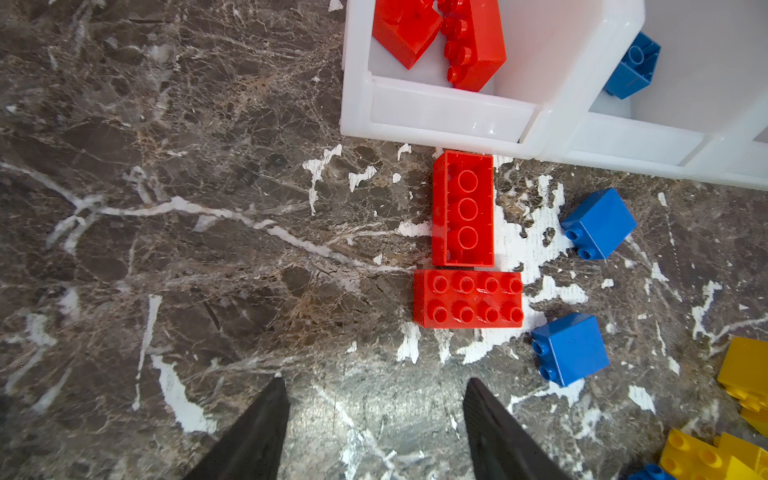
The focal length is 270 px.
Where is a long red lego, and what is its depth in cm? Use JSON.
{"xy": [476, 52], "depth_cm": 15.9}
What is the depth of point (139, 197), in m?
0.150
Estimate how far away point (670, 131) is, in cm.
16.5
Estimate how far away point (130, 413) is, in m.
0.141
